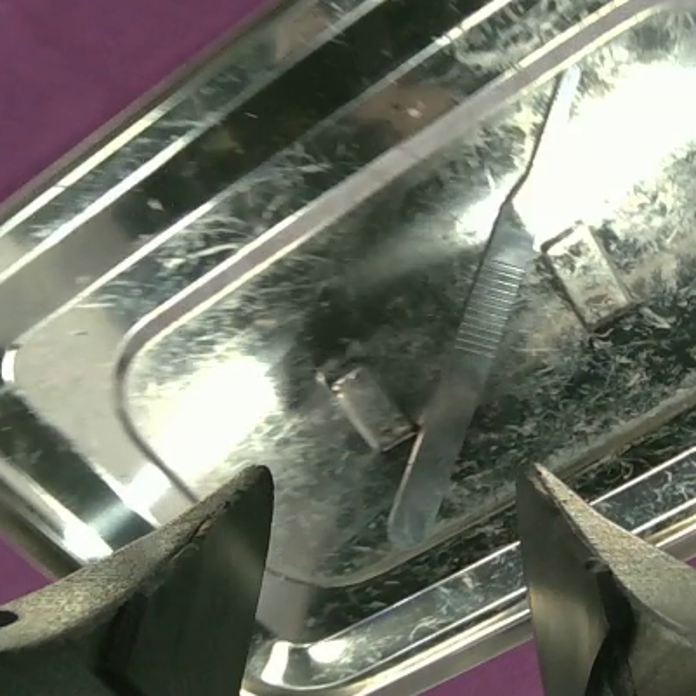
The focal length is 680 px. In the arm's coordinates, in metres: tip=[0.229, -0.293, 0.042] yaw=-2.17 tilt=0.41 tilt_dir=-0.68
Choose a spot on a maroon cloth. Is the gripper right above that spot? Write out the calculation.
Maroon cloth: pixel (7, 44)
Going straight down, the gripper lands at: (396, 419)
Gap right in the image ≈ -0.074 m
Gap up in the image ≈ 0.085 m
Image right, in the arm's axes = (cos(yaw), sin(yaw)) = (cos(-2.17), sin(-2.17)) = (-0.564, -0.826)
Image up, in the arm's axes = (-sin(yaw), cos(yaw)) = (0.826, -0.564)
Move = gap right × image right + gap up × image up = -0.074 × (-0.564, -0.826) + 0.085 × (0.826, -0.564) = (0.112, 0.013) m
Goal = tip + move = (0.229, -0.293) + (0.112, 0.013) = (0.341, -0.280) m
Distance to move = √(0.112² + 0.013²) = 0.113 m
Lined up (within 0.02 m)? 0.113 ≥ 0.02, so no
